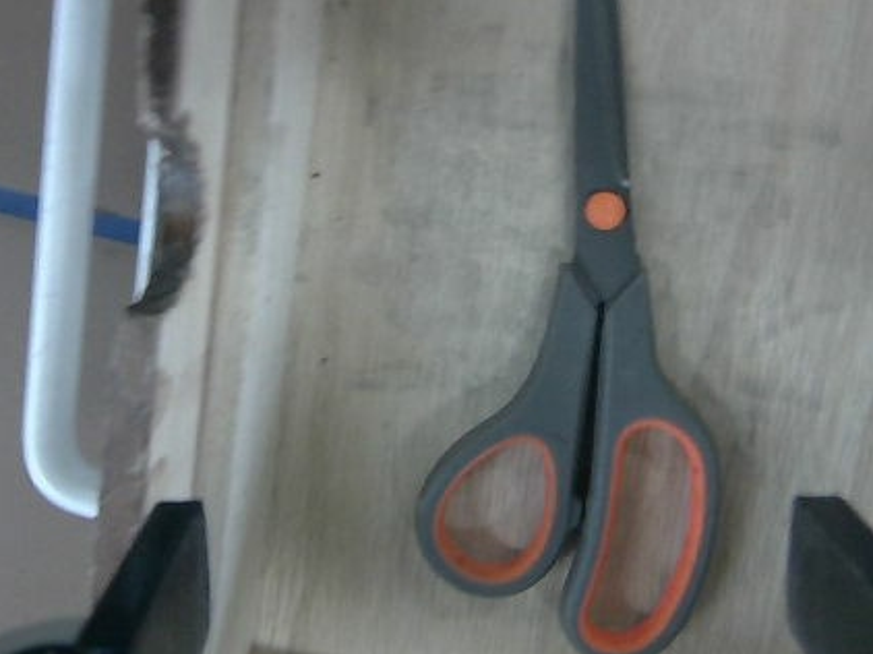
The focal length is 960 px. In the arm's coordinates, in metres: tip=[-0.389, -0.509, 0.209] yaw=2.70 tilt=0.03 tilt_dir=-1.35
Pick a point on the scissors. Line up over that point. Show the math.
Scissors: pixel (598, 458)
Going straight down, the gripper lands at: (471, 435)
Gap right in the image ≈ 0.032 m
Gap up in the image ≈ -0.005 m
Image right, in the arm's axes = (cos(yaw), sin(yaw)) = (cos(2.70), sin(2.70)) = (-0.904, 0.427)
Image up, in the arm's axes = (-sin(yaw), cos(yaw)) = (-0.427, -0.904)
Move = gap right · image right + gap up · image up = 0.032 · (-0.904, 0.427) + (-0.005) · (-0.427, -0.904) = (-0.027, 0.018) m
Goal = tip + move = (-0.389, -0.509) + (-0.027, 0.018) = (-0.416, -0.491) m
Distance to move = √((-0.027)² + 0.018²) = 0.032 m
Already lined up (within 0.02 m)? 0.032 ≥ 0.02, so no
